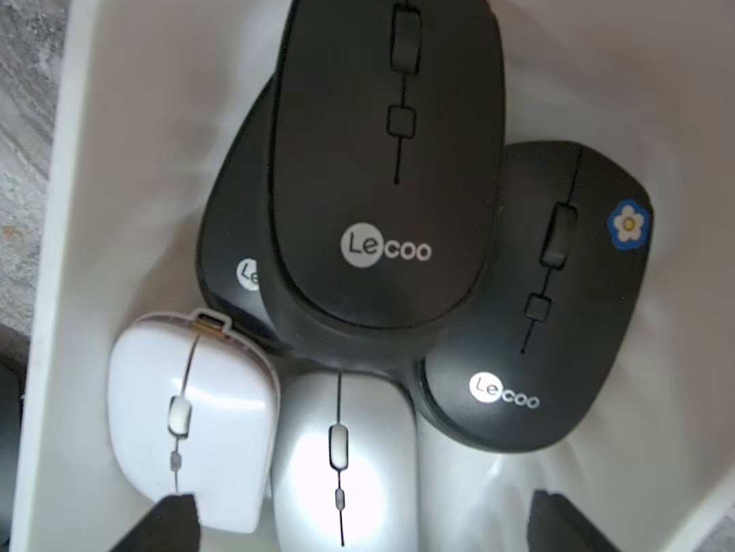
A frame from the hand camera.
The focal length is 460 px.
is the box located at 41,350 left or right of the top black mouse located at 390,149 in this picture? -> Left
As seen in the frame, on which horizontal side of the flower-sticker mouse located at 539,307 are the fingertips? -> Left
Toward the white mouse located at 192,413: must the top black mouse located at 390,149 shift left or right in the frame? -> Left
In the image, to move the top black mouse located at 390,149 to the flower-sticker mouse located at 539,307, is the direction down or up? -> Down
